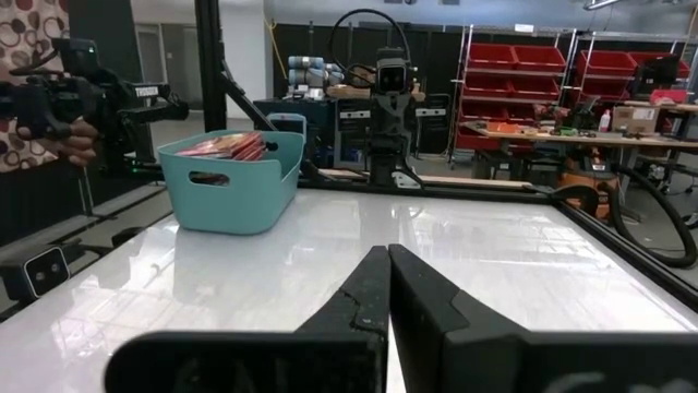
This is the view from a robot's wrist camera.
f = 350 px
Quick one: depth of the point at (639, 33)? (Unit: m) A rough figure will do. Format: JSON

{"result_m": 3.88}

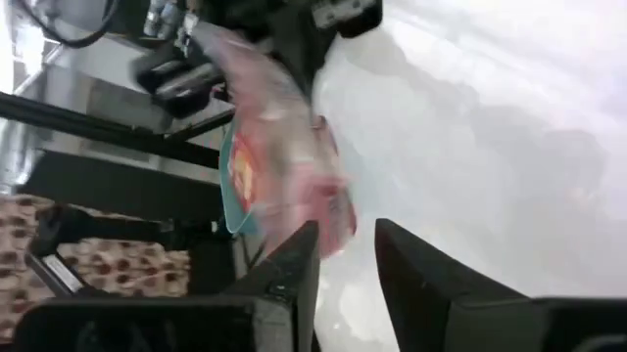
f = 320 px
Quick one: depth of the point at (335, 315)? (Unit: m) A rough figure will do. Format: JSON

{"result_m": 0.44}

